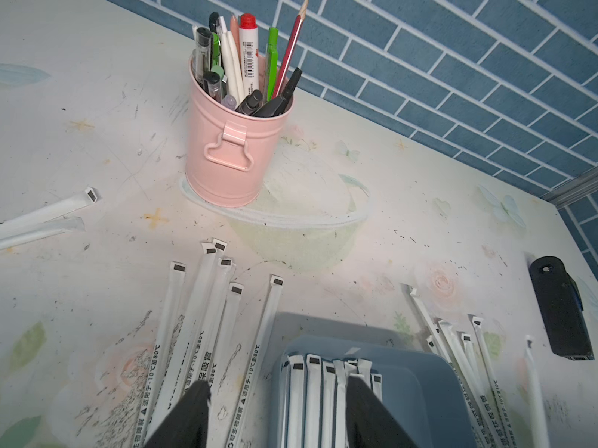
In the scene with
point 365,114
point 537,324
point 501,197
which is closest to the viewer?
point 537,324

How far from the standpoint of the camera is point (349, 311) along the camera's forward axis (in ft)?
0.941

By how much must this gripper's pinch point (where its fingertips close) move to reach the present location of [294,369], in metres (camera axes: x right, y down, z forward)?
(0.004, 0.070, 0.133)

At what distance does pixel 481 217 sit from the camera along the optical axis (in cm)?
51.9

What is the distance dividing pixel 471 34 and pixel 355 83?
181 millimetres

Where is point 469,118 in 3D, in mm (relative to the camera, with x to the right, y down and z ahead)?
(342, -199, 559)

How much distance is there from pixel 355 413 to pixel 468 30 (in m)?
0.564

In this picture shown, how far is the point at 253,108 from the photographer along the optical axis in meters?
0.197

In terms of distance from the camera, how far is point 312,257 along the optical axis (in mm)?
303

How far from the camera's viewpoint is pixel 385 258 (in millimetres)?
353

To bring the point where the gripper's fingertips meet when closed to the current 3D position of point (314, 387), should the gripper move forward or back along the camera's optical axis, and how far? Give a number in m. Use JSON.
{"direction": "forward", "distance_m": 0.130}

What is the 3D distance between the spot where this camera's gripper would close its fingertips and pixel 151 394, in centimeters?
14.7

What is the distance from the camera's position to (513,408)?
31.6 centimetres

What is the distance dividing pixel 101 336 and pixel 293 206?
233 mm

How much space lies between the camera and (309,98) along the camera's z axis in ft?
1.566

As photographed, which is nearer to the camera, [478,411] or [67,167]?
[67,167]

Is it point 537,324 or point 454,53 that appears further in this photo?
point 454,53

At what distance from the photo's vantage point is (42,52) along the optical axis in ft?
0.954

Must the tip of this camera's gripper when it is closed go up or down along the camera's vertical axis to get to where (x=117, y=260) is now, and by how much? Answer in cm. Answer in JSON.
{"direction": "up", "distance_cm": 2.5}

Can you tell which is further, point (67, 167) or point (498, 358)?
point (498, 358)

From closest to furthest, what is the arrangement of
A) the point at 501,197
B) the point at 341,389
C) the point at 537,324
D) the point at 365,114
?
the point at 341,389 < the point at 537,324 < the point at 365,114 < the point at 501,197

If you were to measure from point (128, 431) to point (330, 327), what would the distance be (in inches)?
7.52

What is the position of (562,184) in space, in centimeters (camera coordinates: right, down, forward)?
(64.3, -8.8, 68.9)

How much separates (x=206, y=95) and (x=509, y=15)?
19.72 inches

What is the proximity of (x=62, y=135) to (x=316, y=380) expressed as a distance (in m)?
0.347

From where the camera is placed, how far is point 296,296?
0.883 feet

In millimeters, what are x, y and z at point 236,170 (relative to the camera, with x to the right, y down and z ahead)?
(-63, -48, 243)
